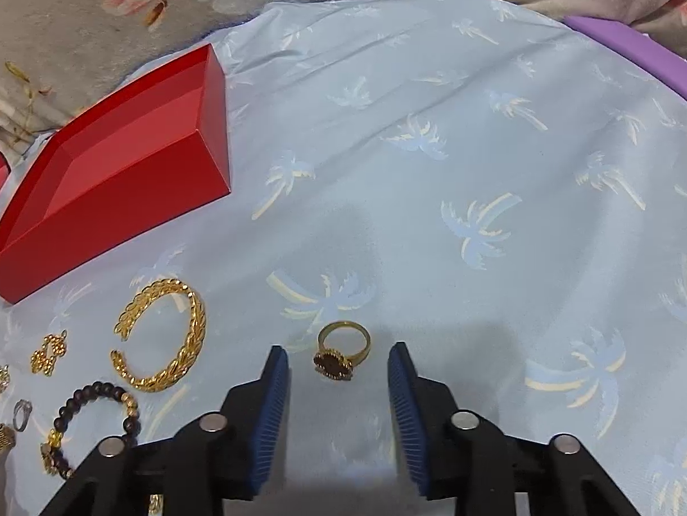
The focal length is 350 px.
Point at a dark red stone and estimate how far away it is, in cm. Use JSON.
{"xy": [333, 364], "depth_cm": 12.8}
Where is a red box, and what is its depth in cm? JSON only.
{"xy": [123, 179], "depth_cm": 17.4}
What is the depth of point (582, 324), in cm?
11.6
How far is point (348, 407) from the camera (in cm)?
12.1
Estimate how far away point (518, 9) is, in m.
0.32
